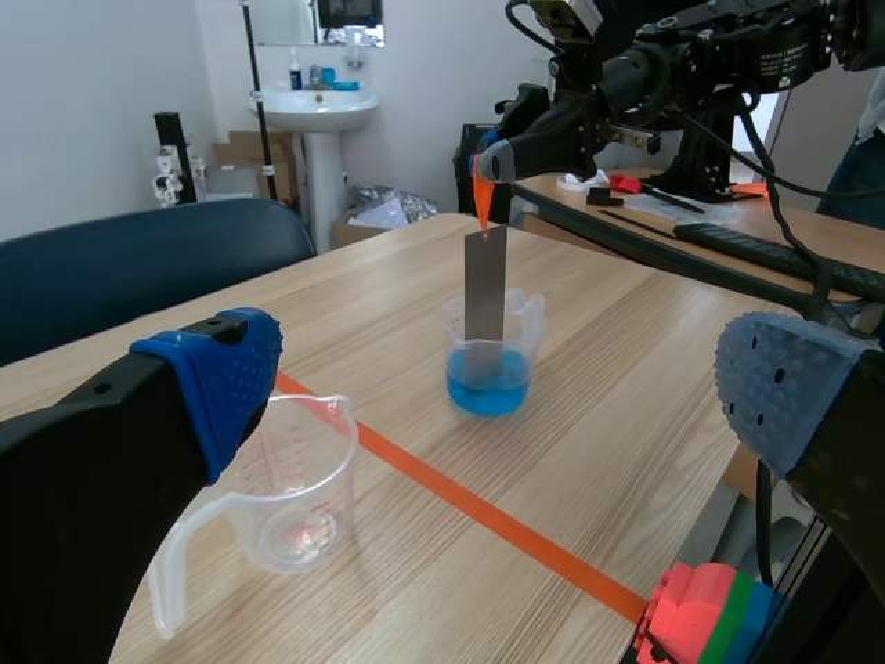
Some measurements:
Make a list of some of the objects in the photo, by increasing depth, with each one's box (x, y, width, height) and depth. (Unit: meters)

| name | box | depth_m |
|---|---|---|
| orange tape strip | [277, 372, 370, 252] | 0.338 |
| clear plastic measuring cup | [148, 396, 210, 243] | 0.381 |
| cardboard box | [723, 444, 35, 60] | 0.428 |
| clear plastic measuring cup | [442, 289, 104, 127] | 0.461 |
| dark blue chair | [0, 199, 315, 168] | 0.652 |
| cardboard box | [521, 214, 100, 43] | 1.066 |
| white pedestal sink | [263, 89, 116, 164] | 2.281 |
| cardboard box | [332, 213, 55, 36] | 2.353 |
| soap bottle | [289, 48, 14, 42] | 2.371 |
| cardboard box | [213, 144, 84, 57] | 2.424 |
| cardboard box | [228, 131, 71, 67] | 2.438 |

